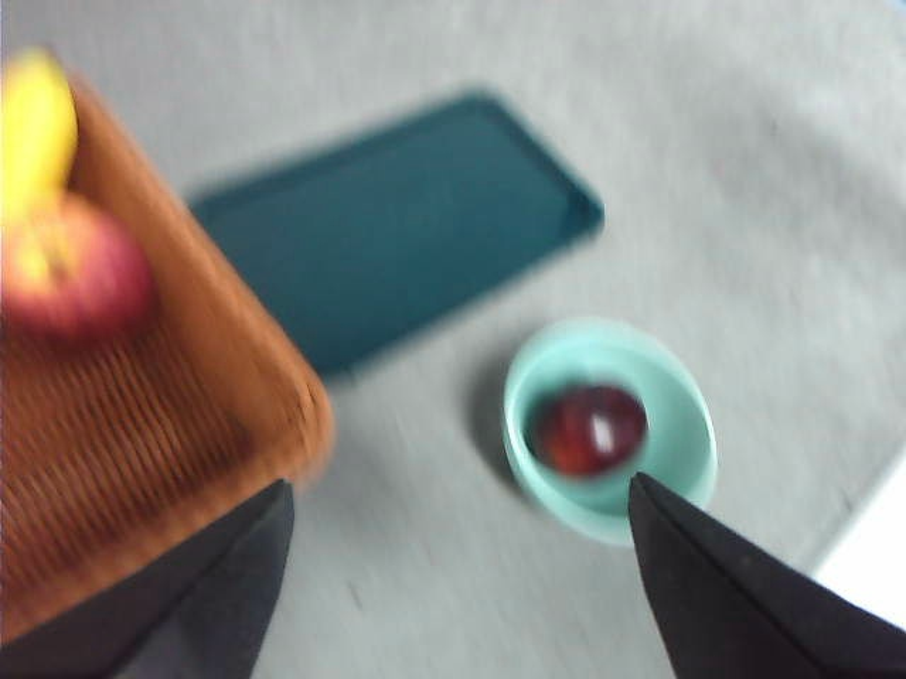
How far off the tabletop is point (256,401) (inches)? 1.5 in
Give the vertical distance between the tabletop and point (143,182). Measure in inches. 2.4 in
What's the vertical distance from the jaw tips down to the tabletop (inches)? 9.3 in
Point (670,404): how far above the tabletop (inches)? 1.5 in
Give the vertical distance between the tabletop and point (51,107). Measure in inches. 2.8 in
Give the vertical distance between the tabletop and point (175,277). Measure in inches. 1.8 in
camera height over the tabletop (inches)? 14.0 in
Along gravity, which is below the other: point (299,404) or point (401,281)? Point (401,281)
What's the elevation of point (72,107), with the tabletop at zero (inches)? 2.4 in
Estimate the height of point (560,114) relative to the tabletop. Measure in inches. 0.0 in
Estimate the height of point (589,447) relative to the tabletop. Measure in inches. 1.9 in
